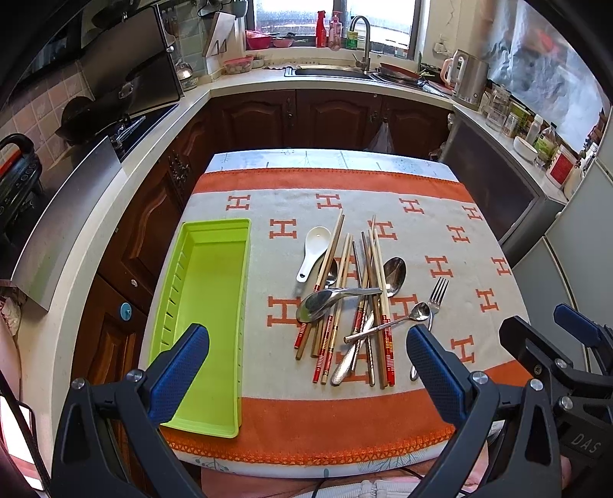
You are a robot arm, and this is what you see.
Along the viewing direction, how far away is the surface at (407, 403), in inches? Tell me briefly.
The camera is separated from the surface at (407, 403) by 9.6 in.
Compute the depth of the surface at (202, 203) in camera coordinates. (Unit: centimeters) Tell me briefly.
The surface at (202, 203) is at a depth of 44.4 cm.
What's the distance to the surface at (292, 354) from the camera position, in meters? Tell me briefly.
Measured from the camera, the surface at (292, 354) is 0.285 m away.
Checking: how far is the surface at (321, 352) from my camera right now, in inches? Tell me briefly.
Seen from the camera, the surface at (321, 352) lies at a depth of 11.1 in.
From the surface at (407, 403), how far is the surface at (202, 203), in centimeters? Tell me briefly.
The real-world distance between the surface at (407, 403) and the surface at (202, 203) is approximately 50.0 cm.
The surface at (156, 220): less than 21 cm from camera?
Nope
